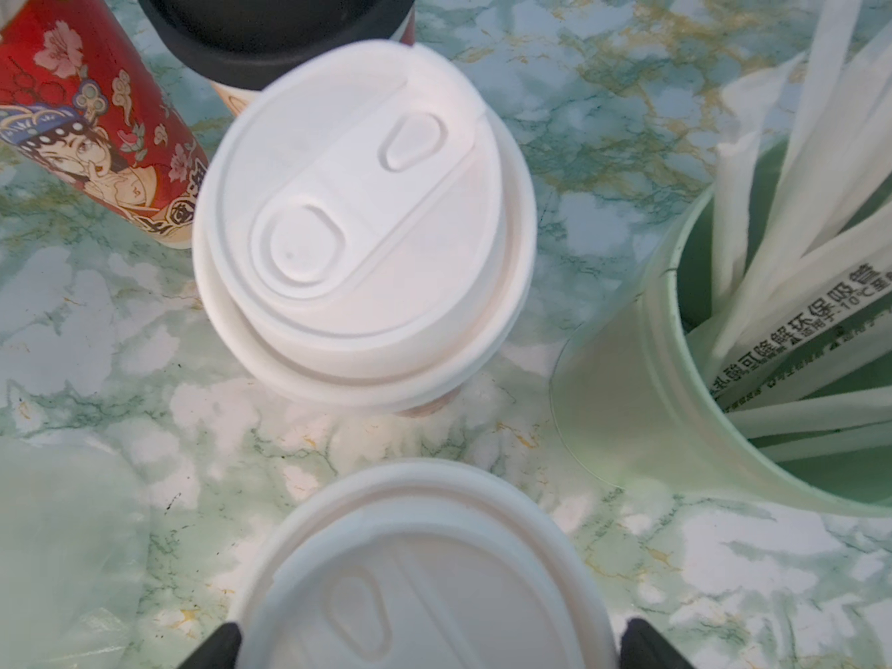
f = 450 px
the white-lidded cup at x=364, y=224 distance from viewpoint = 10.7 centimeters
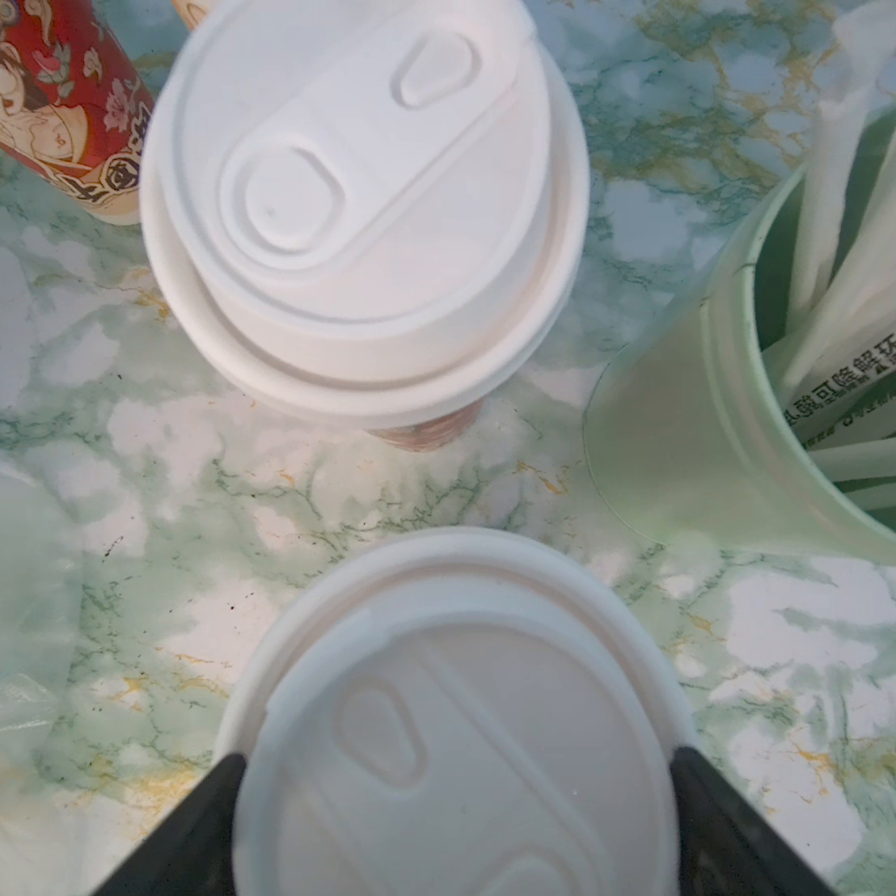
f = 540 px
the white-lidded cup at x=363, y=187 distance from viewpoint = 10.0 centimeters
